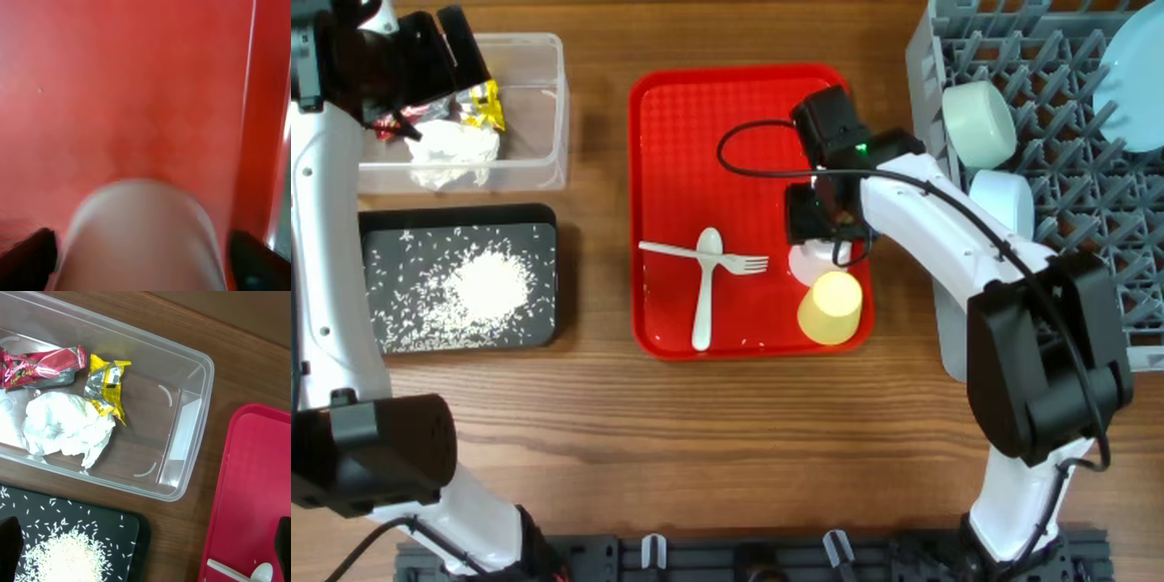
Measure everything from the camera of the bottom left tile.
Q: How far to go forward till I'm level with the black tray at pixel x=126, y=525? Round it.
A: about 8 in
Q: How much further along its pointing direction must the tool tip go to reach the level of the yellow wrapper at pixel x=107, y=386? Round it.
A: about 11 in
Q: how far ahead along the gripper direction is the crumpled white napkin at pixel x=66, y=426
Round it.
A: about 10 in
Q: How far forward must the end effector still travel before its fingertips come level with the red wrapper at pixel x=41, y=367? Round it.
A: about 11 in
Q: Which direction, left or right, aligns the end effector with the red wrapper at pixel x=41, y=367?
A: left
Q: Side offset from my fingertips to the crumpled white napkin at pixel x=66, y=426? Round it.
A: 4 in left
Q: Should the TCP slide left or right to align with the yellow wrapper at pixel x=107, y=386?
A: left
